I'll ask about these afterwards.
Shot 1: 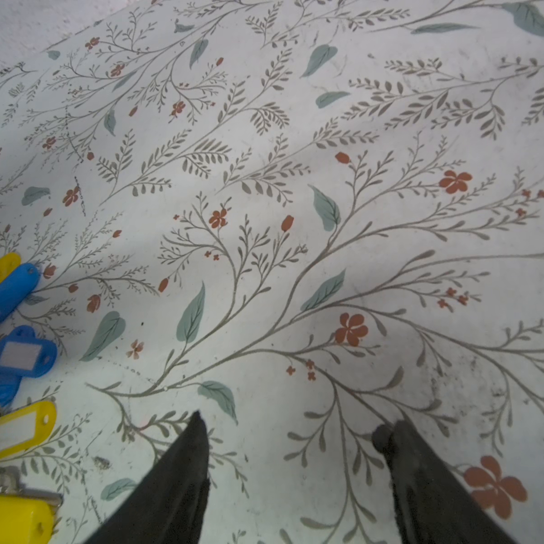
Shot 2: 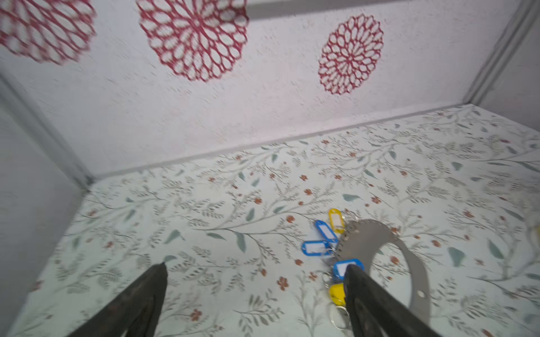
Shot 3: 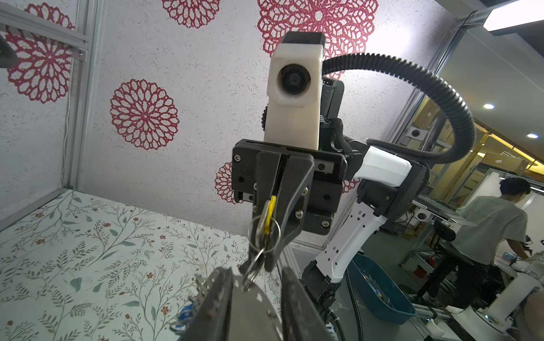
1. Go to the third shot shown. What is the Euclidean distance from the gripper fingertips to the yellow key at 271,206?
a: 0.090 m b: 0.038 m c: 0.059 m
b
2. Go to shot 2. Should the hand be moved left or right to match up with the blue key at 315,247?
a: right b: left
a
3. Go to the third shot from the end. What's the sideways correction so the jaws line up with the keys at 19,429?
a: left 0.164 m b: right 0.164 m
a
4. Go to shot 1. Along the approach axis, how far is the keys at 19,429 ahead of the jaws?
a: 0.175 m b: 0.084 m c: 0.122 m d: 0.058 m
d
